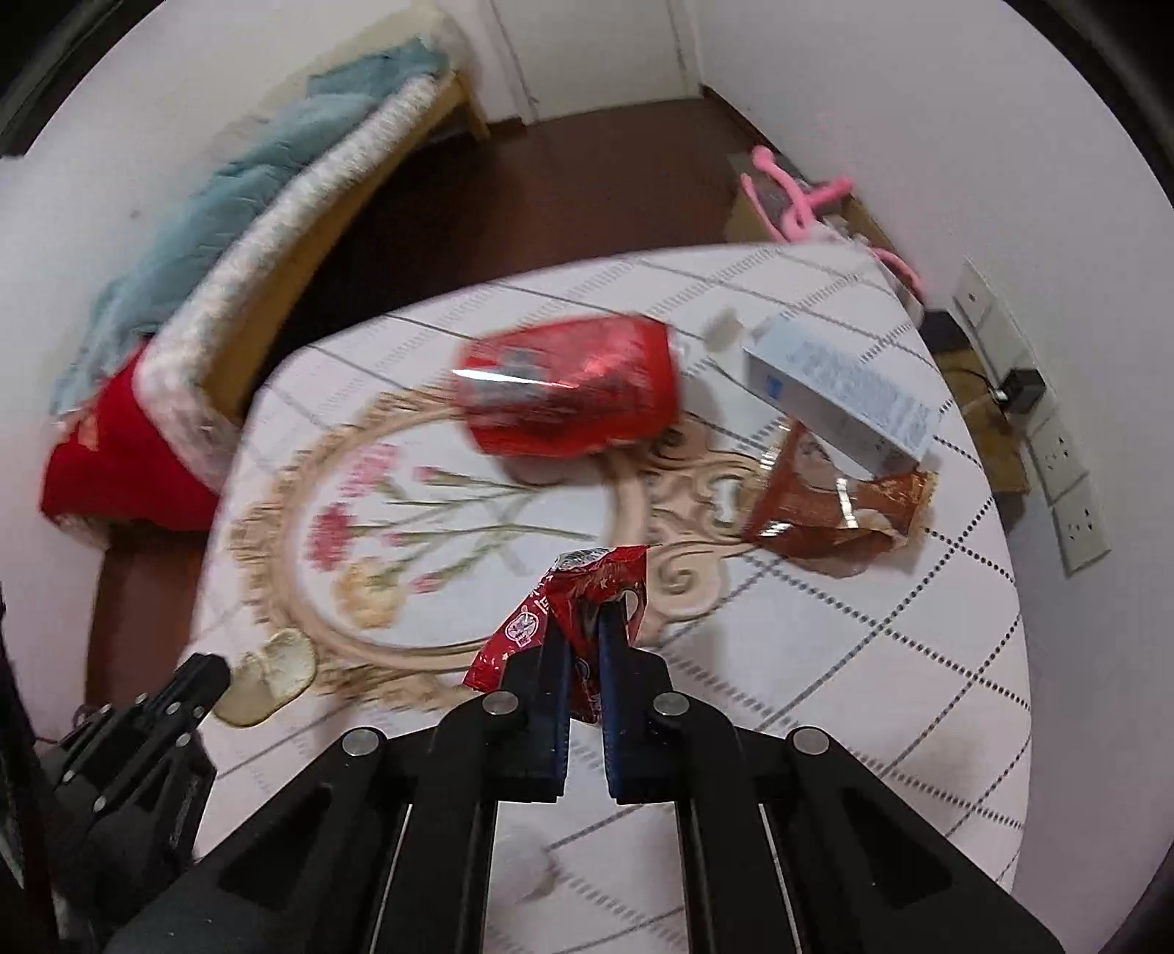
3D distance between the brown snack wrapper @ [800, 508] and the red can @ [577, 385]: 111 millimetres
